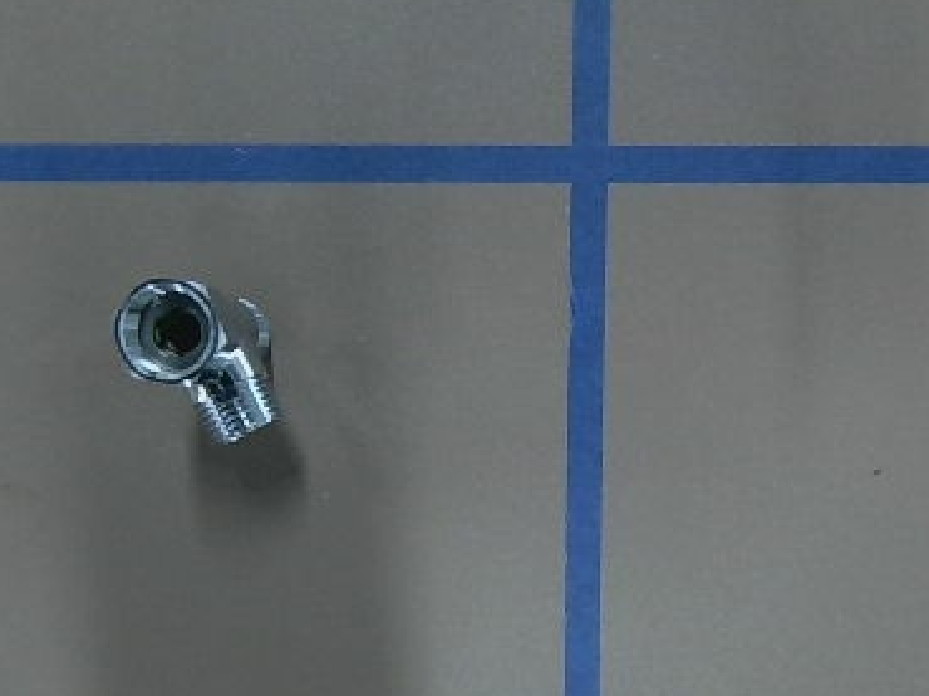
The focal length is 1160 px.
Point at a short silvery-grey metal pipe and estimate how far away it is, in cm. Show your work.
Location: (197, 337)
Edges: (134, 292), (278, 406)
Size in pixels = sqrt((278 - 134)^2 + (406 - 292)^2) = 184 px
True size: about 4.4 cm
Distance = focal length * true size / size in pixels = 1160 * 4.4 / 184 = 27.7 cm
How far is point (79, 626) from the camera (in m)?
0.33
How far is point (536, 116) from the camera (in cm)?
31.5
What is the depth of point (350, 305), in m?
0.32
